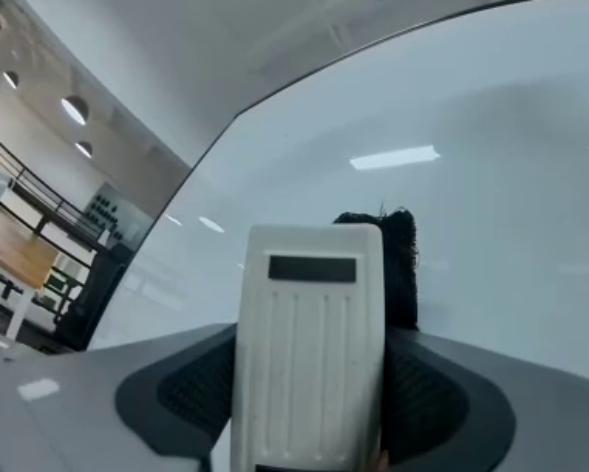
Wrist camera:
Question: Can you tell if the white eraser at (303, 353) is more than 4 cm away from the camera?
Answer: yep

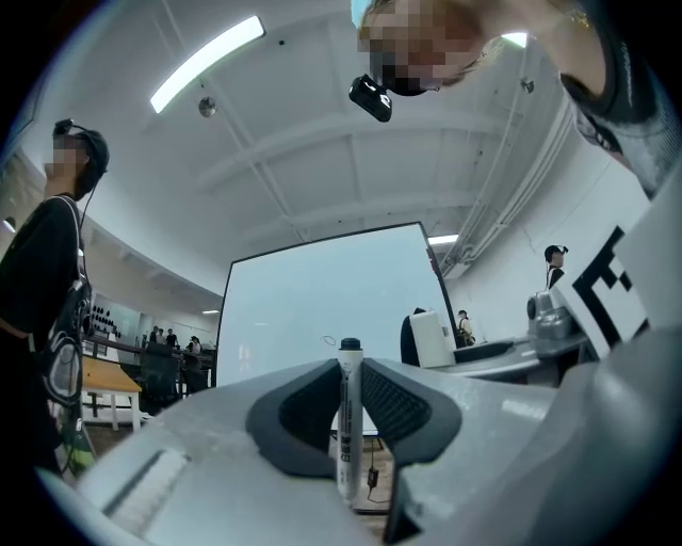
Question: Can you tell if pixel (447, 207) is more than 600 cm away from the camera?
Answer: nope

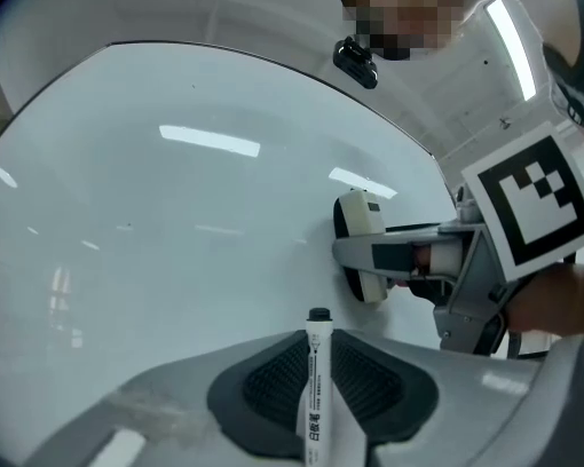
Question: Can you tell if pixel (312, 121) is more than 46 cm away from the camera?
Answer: nope

